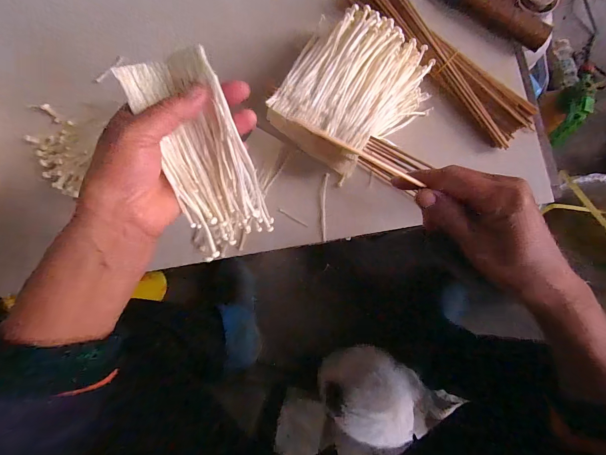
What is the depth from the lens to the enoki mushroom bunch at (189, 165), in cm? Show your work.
Opposite edges: (151, 62), (240, 247)
True span across the line of sight ~ 15.7 cm
Apparent span = sqrt((240 - 151)**2 + (247 - 62)**2) = 205 px
Focal length ~ 310 px
Distance = focal length * true span / apparent span = 310 * 15.7 / 205 = 23.7 cm
